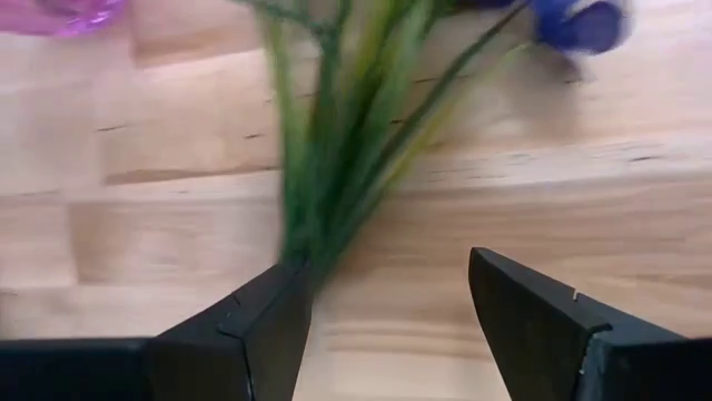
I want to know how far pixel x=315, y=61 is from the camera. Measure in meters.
The camera is 0.132m from pixel x=315, y=61.
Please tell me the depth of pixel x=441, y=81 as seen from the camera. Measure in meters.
Approximately 0.123m.
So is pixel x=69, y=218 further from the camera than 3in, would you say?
Yes.
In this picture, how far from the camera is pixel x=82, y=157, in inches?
Maybe 6.1in.
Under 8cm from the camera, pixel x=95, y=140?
No.
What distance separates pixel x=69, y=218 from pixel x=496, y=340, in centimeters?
I get 18.0cm.
